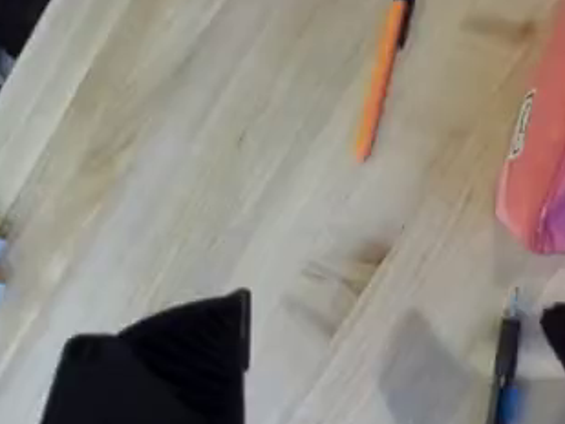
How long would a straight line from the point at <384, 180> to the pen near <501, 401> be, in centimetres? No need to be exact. 16
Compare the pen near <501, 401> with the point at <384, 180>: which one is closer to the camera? pen near <501, 401>
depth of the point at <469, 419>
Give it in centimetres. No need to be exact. 40
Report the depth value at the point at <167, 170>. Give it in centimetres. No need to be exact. 53
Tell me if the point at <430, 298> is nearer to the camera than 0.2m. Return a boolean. False
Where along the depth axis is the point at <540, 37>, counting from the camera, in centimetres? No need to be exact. 43
